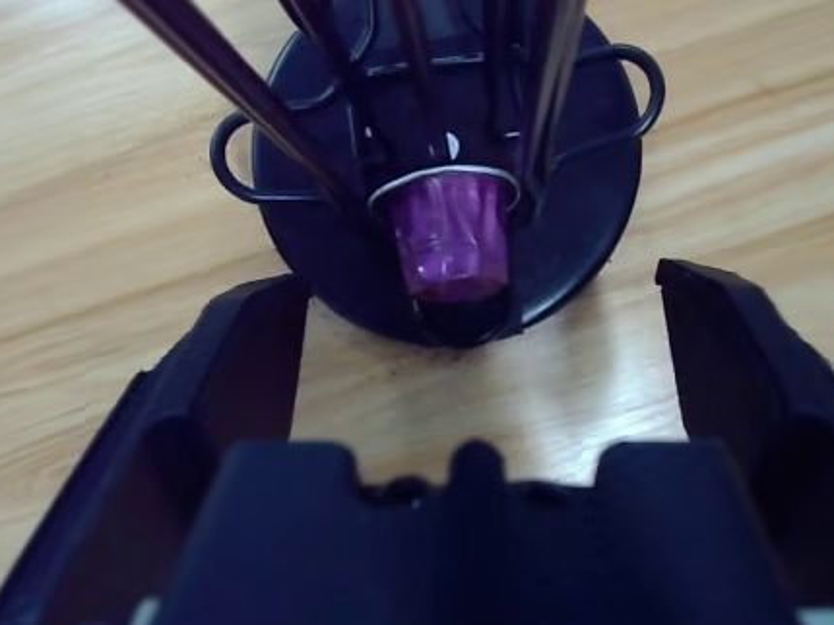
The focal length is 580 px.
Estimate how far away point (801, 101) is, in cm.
16.9
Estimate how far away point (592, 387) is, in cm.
16.6
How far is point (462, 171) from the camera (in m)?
0.128
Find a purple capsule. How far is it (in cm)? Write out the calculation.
Position in the image: (450, 237)
Opposite edges: (442, 167), (442, 301)
Size in pixels = 301 - 167 = 134 px
True size ≈ 3.1 cm
Distance = focal length · true size / size in pixels = 580 · 3.1 / 134 = 13.4 cm
